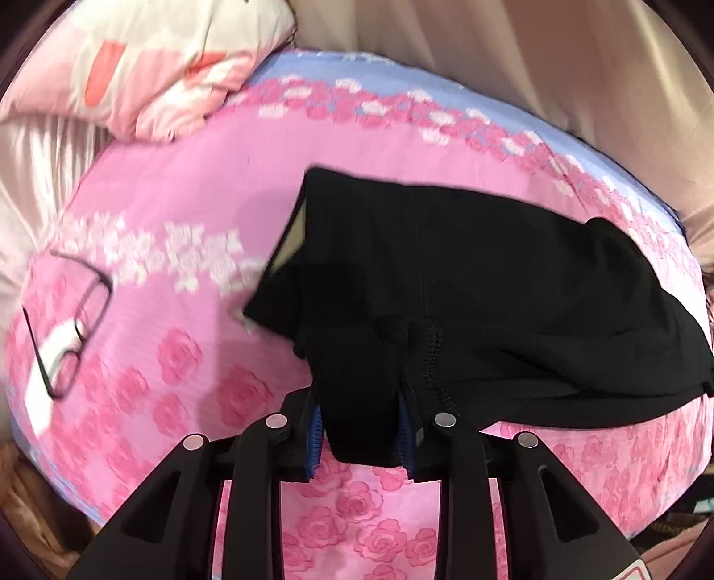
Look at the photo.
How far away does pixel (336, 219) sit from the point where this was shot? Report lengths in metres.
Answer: Somewhere near 0.166 m.
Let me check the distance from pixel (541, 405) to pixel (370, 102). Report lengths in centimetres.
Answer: Close to 38.4 cm.
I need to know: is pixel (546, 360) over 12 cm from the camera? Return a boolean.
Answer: true
